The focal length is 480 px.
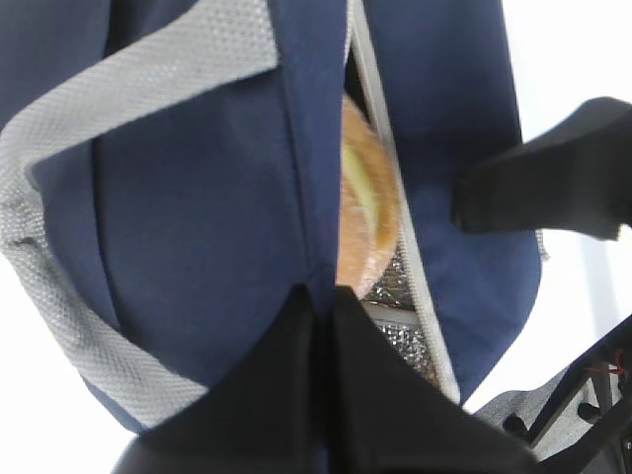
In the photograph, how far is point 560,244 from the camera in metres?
0.482

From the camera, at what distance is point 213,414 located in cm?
6.6

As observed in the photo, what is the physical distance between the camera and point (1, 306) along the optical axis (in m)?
0.274

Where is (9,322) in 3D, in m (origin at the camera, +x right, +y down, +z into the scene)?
(-0.173, 0.057, 0.276)

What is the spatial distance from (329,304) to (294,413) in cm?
4.1

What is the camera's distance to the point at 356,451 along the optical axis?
0.056 metres

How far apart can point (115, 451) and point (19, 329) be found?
0.099 metres

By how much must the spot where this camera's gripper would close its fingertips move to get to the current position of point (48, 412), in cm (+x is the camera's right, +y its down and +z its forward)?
(-16.0, 8.2, 17.0)

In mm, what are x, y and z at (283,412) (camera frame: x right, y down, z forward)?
(-4, 26, 67)

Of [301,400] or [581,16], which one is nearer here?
[301,400]

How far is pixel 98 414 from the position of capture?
0.994 ft

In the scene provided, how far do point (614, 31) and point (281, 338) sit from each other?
493 millimetres

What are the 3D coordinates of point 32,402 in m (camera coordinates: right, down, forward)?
(-0.166, 0.106, 0.286)

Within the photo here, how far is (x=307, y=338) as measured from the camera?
0.303 ft

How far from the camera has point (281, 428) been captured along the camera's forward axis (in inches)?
2.45

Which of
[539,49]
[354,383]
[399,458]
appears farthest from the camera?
[539,49]

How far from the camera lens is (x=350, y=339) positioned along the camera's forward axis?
9.1 centimetres

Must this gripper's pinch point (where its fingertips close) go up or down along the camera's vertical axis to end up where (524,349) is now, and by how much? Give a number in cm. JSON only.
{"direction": "down", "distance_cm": 9.2}

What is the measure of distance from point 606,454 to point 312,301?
1.777ft

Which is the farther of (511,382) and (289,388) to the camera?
(511,382)

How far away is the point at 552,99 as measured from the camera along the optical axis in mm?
403

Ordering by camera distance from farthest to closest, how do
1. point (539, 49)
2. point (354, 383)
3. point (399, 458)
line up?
point (539, 49) → point (354, 383) → point (399, 458)

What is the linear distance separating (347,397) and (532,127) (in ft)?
1.238

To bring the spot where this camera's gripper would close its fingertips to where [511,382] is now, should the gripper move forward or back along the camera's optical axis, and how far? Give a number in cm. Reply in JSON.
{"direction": "forward", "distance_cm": 34.8}

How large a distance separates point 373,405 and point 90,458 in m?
0.302

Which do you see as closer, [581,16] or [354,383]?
[354,383]

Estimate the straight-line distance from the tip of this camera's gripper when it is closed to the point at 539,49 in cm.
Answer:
36.1
